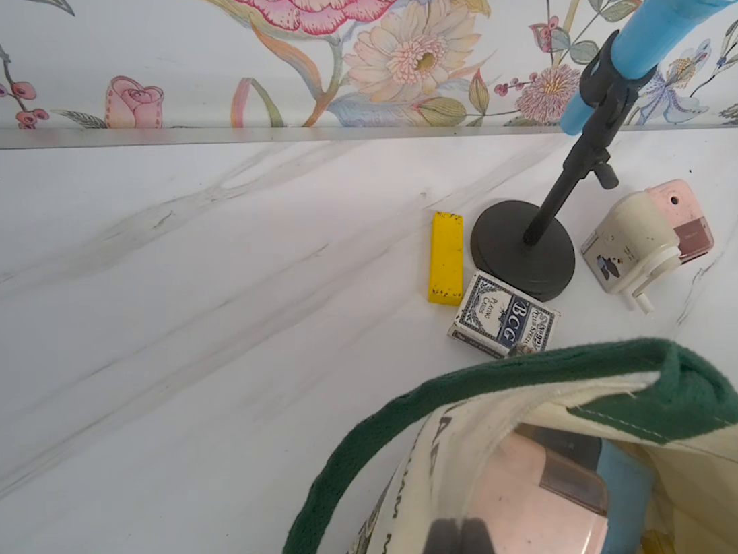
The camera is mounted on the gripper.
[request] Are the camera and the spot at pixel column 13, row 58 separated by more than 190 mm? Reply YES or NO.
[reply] YES.
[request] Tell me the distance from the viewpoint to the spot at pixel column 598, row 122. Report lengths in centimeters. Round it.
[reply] 31 cm.
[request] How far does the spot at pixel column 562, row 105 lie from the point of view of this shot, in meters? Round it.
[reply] 0.55 m.
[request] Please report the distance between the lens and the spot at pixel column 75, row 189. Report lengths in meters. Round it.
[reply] 0.43 m.
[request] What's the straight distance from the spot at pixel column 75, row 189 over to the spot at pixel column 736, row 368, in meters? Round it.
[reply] 0.64 m.
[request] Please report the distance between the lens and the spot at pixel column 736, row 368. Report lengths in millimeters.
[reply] 404 mm.
